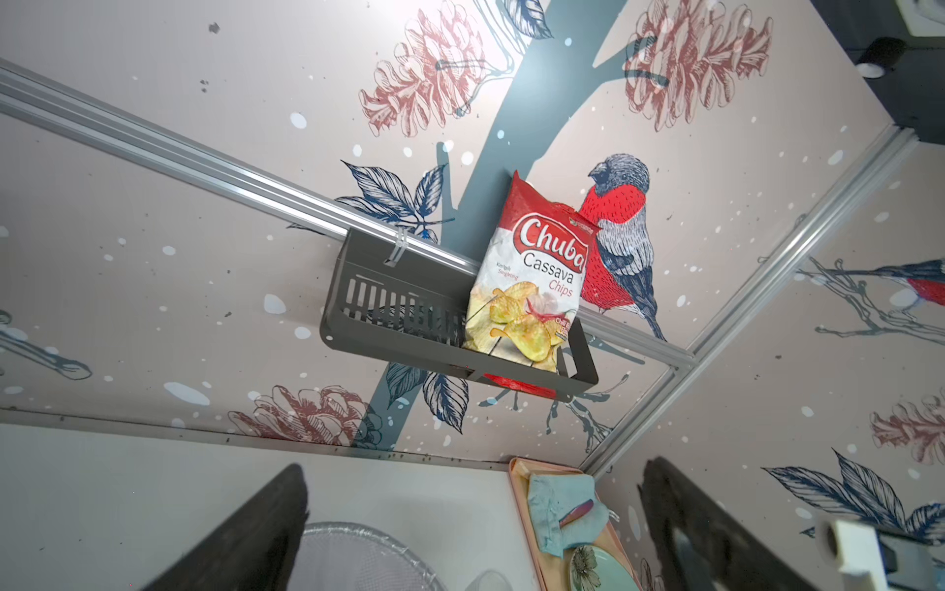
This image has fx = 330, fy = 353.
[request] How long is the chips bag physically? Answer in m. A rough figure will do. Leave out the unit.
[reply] 0.22
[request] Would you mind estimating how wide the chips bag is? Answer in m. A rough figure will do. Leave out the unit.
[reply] 0.16
